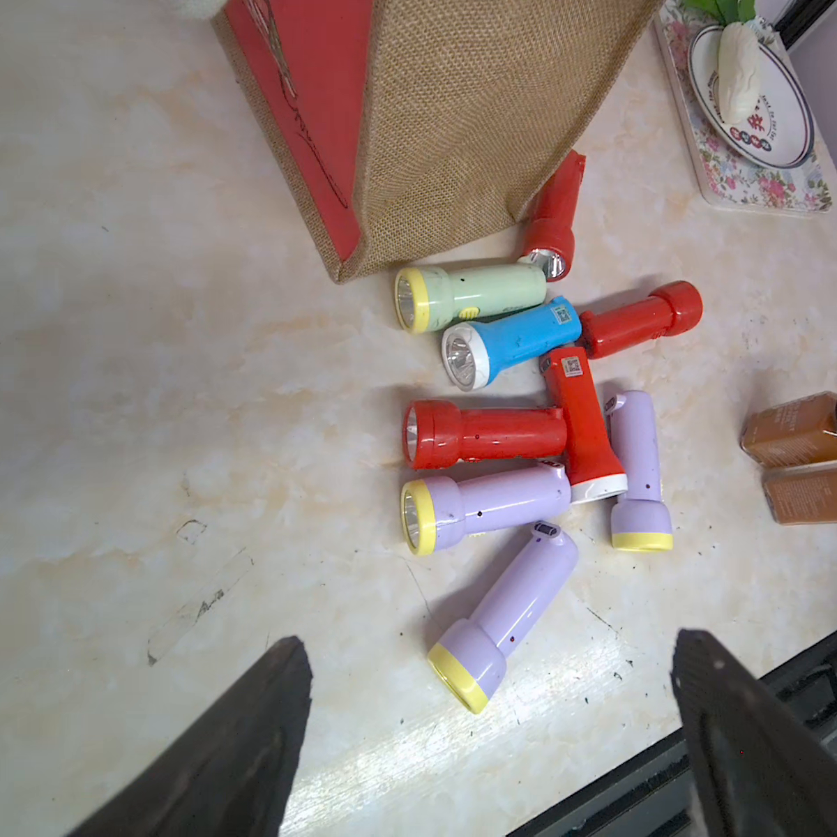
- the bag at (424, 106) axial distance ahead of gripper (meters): 0.222
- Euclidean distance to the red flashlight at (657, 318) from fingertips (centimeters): 37.4
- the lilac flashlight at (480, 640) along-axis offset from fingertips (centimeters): 13.5
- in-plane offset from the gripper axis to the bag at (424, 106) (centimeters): left 3.3, up 10.7
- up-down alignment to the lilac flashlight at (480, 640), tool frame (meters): down 0.168
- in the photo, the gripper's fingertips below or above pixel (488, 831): above
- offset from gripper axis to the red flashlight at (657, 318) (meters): right 0.151, down 0.038
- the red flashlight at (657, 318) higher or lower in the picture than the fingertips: higher
